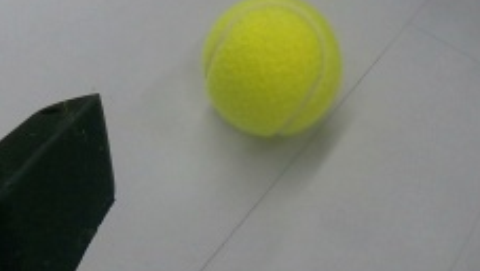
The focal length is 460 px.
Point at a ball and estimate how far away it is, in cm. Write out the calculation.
Position in the image: (273, 64)
Opposite edges: (204, 65), (341, 65)
Apparent span = 341 − 204 = 137 px
Actual span ≈ 6.3 cm
Depth = focal length × actual span ÷ apparent span = 460 × 6.3 ÷ 137 = 21.2 cm
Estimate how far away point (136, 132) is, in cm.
23.8
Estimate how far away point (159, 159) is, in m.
0.231
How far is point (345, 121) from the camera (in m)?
0.252
